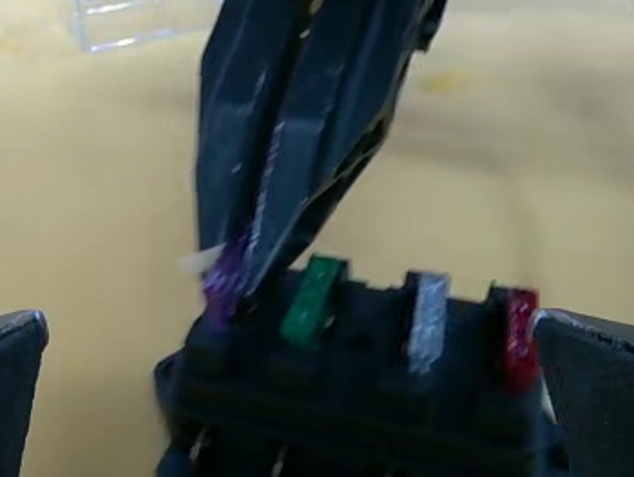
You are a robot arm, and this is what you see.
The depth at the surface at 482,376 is 128 millimetres.
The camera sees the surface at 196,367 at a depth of 127 millimetres.
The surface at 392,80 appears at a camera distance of 126 millimetres.
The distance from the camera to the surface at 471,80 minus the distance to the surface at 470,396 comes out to 134 millimetres.
